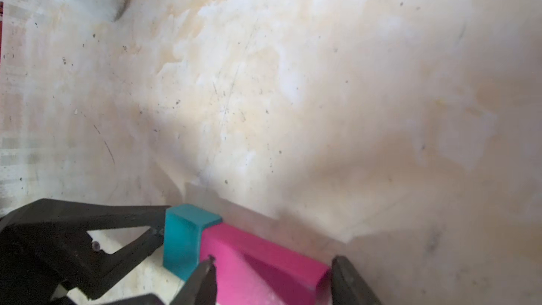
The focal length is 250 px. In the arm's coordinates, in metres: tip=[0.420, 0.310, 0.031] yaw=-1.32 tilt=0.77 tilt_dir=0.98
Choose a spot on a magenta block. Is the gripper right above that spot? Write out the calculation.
Magenta block: pixel (259, 277)
Spot straight below the gripper: (273, 278)
Error right in the picture: about -0.008 m
Error up in the picture: about -0.001 m
Picture right, in the arm's axes = (cos(yaw), sin(yaw)) = (cos(-1.32), sin(-1.32)) = (0.248, -0.969)
Picture up, in the arm's axes = (-sin(yaw), cos(yaw)) = (0.969, 0.248)
Move = error right * picture right + error up * picture up = -0.008 * (0.248, -0.969) + (-0.001) * (0.969, 0.248) = (-0.003, 0.008) m
Target = tip + move = (0.420, 0.310) + (-0.003, 0.008) = (0.417, 0.318) m
Distance to move = sqrt((-0.003)^2 + 0.008^2) = 0.009 m
Lined up (within 0.02 m)? 0.009 < 0.02, so yes
